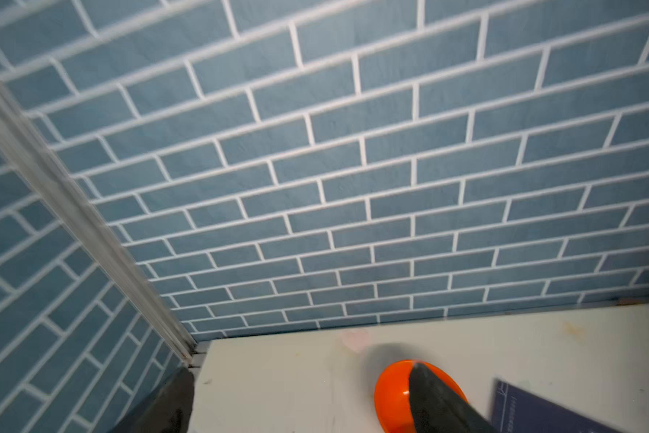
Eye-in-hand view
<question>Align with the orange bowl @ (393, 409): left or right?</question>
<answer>Right</answer>
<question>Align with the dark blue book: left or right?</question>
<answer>Right</answer>
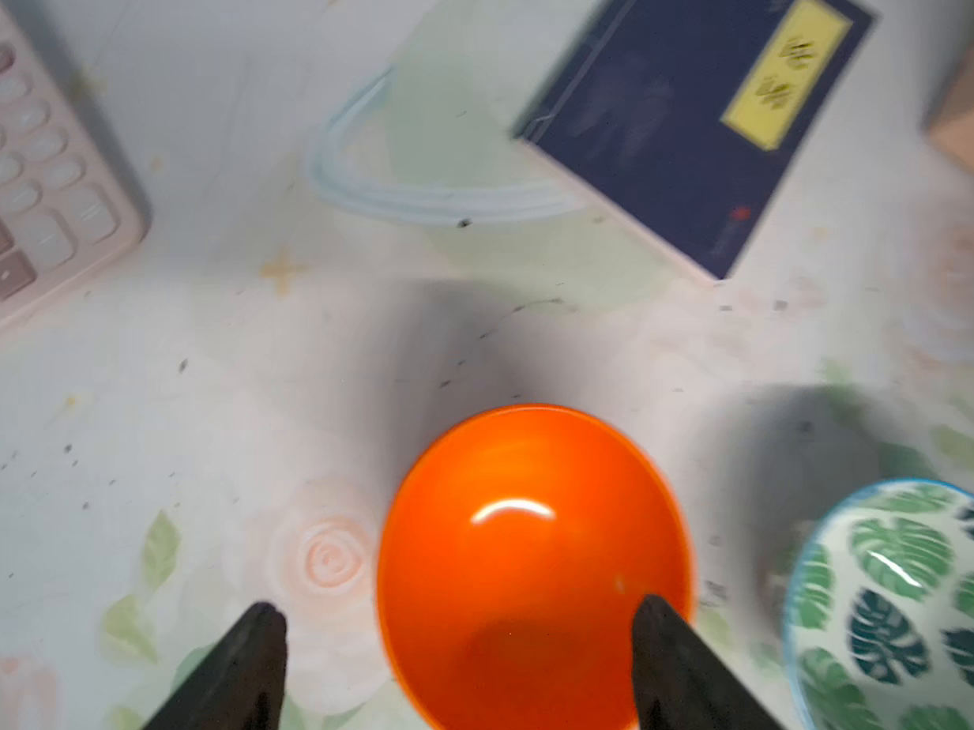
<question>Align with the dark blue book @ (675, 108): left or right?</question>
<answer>Right</answer>
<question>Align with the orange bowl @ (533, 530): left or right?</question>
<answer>Right</answer>
